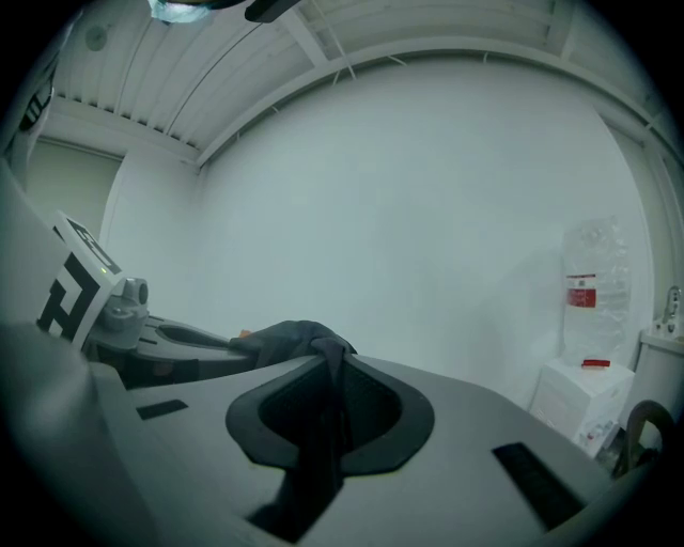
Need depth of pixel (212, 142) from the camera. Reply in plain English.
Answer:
The z-distance from the camera to pixel (212, 142) is 49.4 in.
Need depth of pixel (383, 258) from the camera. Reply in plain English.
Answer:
The z-distance from the camera to pixel (383, 258) is 25.9 in.
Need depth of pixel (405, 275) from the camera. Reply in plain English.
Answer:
The z-distance from the camera to pixel (405, 275) is 24.2 in.
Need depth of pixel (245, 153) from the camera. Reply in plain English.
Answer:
The z-distance from the camera to pixel (245, 153) is 45.8 in.
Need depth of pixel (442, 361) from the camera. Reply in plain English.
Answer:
The z-distance from the camera to pixel (442, 361) is 20.6 in.
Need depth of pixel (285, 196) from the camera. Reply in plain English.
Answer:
The z-distance from the camera to pixel (285, 196) is 35.7 in.
